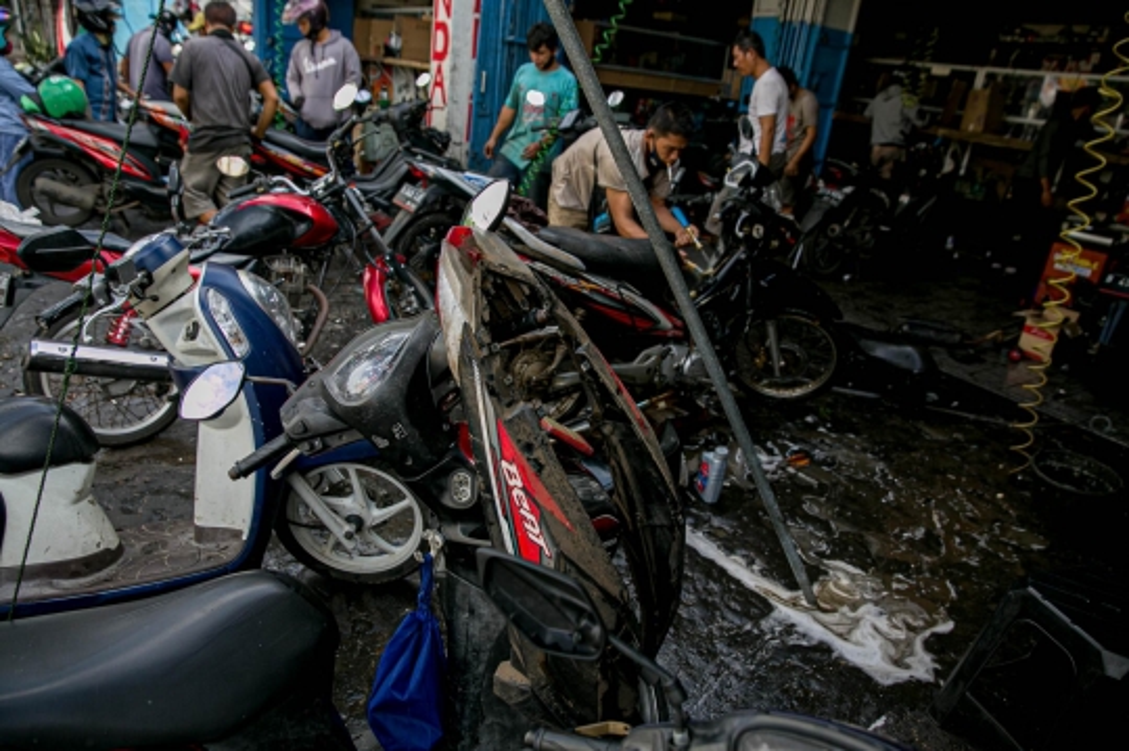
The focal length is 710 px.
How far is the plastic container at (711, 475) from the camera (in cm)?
349.4
